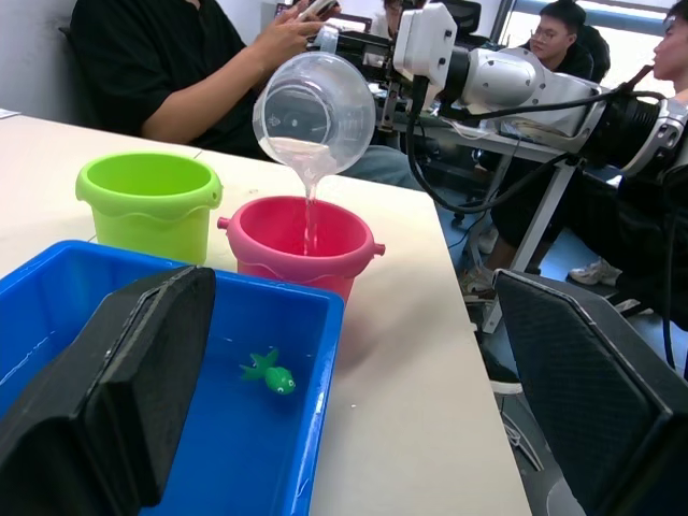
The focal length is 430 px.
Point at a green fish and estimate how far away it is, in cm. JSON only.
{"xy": [277, 376], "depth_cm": 29.5}
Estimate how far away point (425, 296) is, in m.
0.458
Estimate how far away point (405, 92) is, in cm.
37.7
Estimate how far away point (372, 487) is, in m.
0.260
